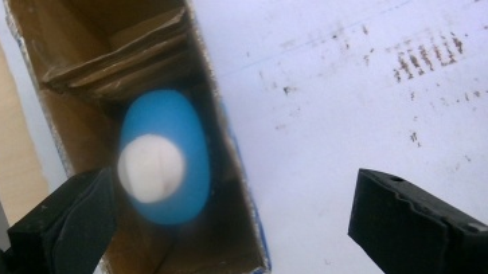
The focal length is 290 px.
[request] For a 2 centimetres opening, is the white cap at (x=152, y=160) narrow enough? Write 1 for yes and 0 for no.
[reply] 0
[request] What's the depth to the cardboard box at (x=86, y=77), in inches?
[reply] About 8.2 inches
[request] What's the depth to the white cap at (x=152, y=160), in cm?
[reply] About 13.6 centimetres
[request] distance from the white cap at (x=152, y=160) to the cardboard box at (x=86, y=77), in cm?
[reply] About 11.0 centimetres
